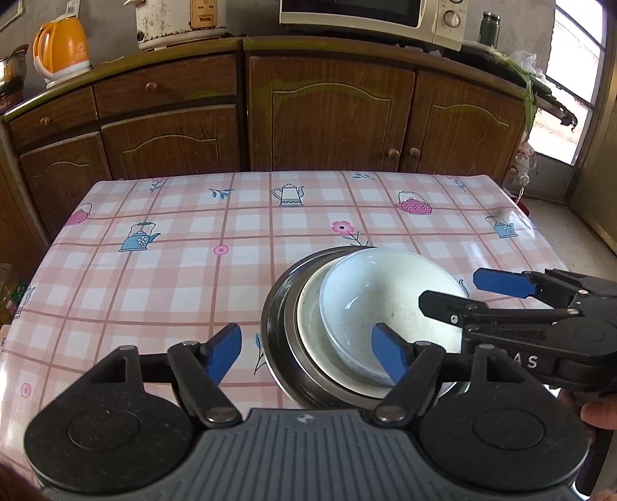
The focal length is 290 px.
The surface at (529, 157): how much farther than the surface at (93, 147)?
0.224 m
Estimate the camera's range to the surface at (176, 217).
0.391 m
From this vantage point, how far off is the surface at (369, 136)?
0.604 m
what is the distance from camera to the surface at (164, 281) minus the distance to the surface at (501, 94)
-0.197 m
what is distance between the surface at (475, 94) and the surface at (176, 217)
0.700 m
